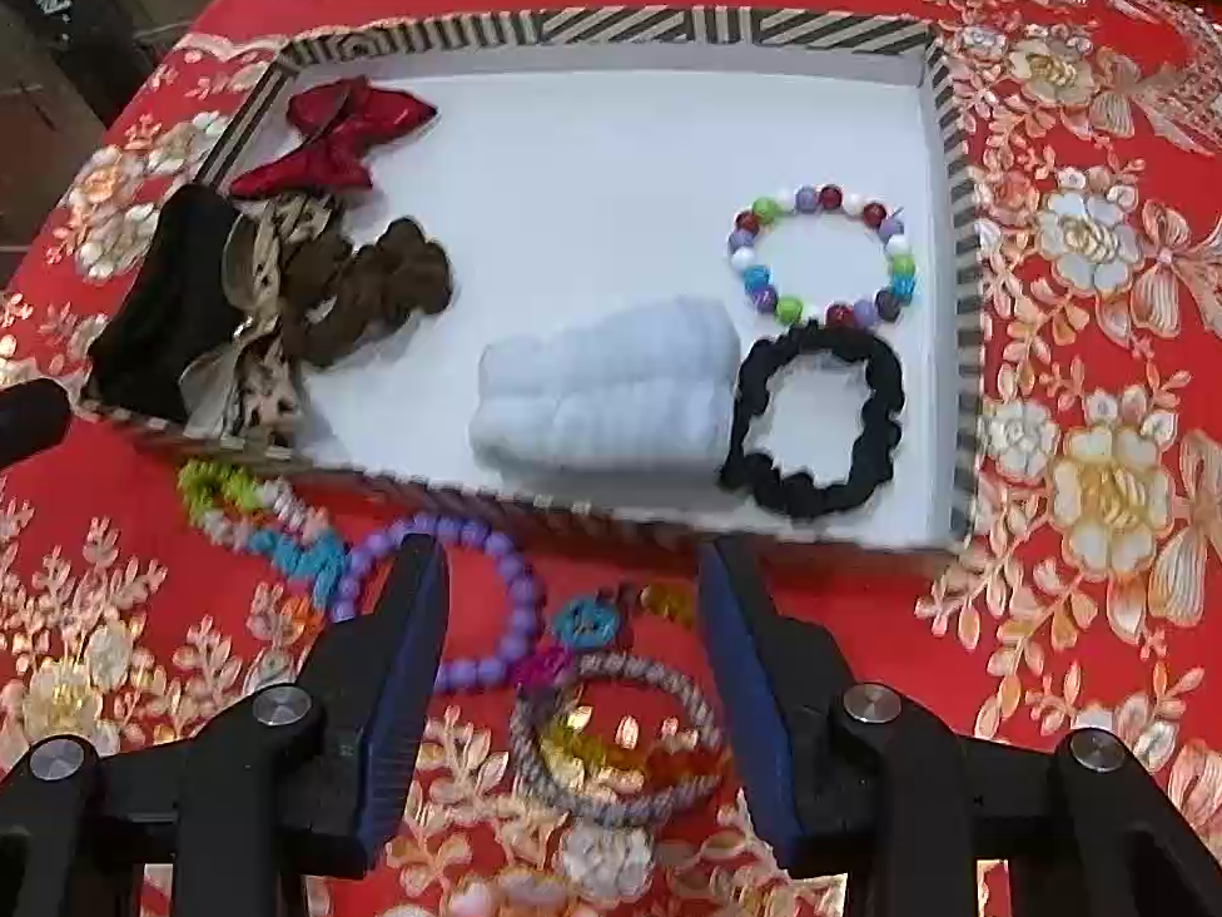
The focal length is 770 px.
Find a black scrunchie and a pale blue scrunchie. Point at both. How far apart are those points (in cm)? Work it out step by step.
Black scrunchie: pixel (818, 426), depth ≈ 24.1 cm
Pale blue scrunchie: pixel (605, 401), depth ≈ 22.3 cm
Gap across the image ≈ 7.1 cm
Depth gap = 24.1 − 22.3 = 1.8 cm
Distance = √(gap across the image² + depth gap²) = √(7.1² + 1.8²) = 7.3 cm
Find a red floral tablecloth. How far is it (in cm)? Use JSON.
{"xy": [1181, 351], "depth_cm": 22.0}
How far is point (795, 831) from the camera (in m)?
0.06
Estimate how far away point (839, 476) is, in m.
0.23
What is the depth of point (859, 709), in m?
0.07
